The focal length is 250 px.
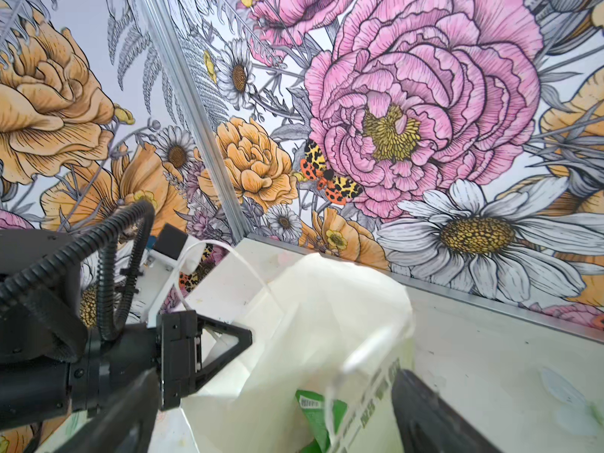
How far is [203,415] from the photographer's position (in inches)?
8.80

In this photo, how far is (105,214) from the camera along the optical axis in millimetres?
521

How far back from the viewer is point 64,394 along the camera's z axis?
14.7 cm

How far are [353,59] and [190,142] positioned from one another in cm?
45.8

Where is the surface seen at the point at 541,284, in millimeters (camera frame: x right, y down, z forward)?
(405, 95, 476)

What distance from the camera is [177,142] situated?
0.65 meters

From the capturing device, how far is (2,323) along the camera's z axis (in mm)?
120

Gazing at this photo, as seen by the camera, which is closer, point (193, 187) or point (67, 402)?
point (67, 402)

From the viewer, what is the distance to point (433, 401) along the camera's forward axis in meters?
0.07

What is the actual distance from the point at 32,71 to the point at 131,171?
0.21m

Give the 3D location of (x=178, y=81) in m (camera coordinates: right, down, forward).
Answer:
(-0.310, -0.335, 0.615)

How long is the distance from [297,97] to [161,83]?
0.34 meters

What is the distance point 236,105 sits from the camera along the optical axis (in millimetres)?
603

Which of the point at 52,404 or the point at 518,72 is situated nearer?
the point at 52,404

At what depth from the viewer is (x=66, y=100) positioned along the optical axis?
0.45 m

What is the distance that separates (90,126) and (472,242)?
76.8cm

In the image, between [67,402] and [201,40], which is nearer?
[67,402]
